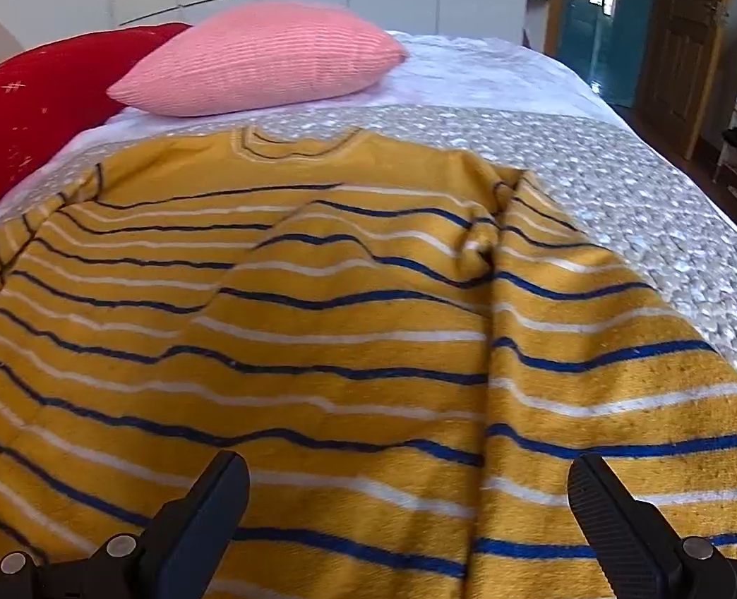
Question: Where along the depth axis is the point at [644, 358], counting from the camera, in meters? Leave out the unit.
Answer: 0.158

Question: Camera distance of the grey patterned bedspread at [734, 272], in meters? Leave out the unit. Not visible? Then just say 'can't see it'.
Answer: 0.257

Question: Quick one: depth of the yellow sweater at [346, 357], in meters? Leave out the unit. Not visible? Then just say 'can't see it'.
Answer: 0.192

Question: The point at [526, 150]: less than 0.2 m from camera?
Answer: Nope.

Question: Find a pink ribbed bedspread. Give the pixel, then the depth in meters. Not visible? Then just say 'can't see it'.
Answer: can't see it

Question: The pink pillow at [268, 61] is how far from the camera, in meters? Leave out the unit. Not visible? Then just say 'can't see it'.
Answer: 0.506

